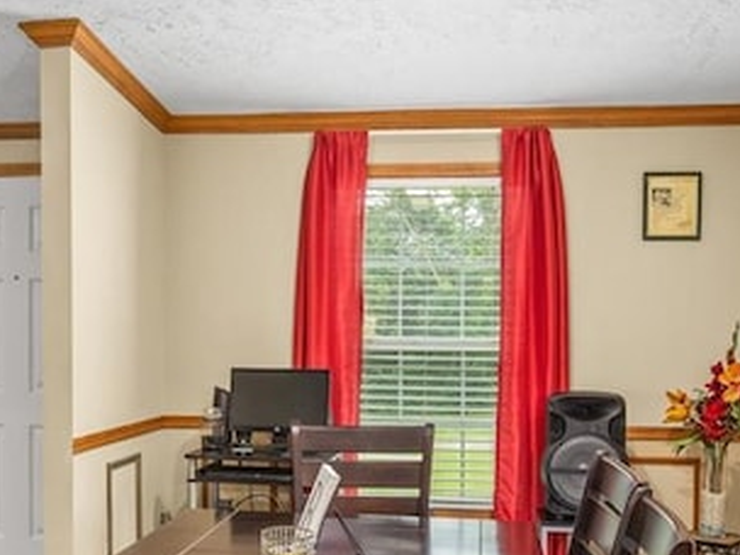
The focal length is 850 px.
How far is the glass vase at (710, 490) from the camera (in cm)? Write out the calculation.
Endpoints: (715, 444), (712, 536)
Real size: about 39.6 cm
Apparent size = sqrt((715 - 712)^2 + (536 - 444)^2) = 92 px
Distance = focal length * real size / apparent size = 850 * 39.6 / 92 = 365.9 cm
